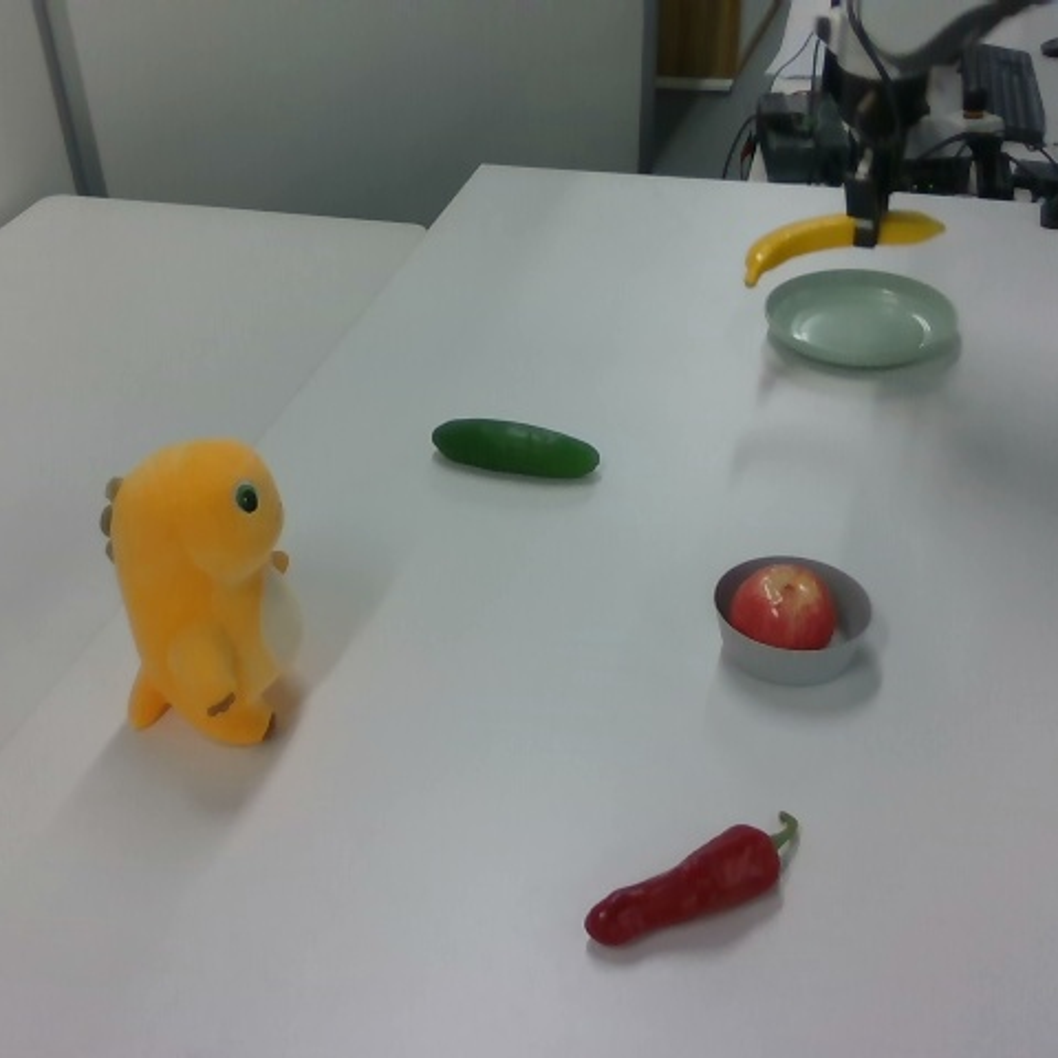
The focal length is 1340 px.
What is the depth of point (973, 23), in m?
1.02
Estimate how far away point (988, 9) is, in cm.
100.8
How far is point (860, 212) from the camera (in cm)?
129.1
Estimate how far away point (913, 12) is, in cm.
104.1
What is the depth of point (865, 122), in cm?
124.1
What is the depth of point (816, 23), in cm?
127.3
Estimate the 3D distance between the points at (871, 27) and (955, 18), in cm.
6.8
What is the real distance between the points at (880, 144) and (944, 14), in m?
0.22
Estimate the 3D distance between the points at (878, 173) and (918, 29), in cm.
23.7
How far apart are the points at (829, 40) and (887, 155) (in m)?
0.12
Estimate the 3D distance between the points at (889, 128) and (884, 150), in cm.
2.7
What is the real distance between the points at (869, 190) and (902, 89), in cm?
9.2
